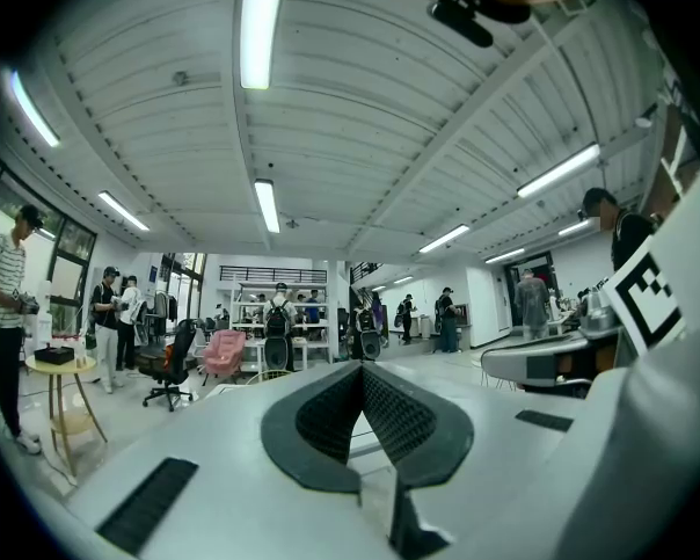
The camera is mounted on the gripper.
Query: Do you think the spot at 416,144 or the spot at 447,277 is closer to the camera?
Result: The spot at 416,144.
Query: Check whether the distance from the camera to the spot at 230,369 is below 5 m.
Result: Yes.
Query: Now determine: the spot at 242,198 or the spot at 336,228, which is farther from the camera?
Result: The spot at 336,228.
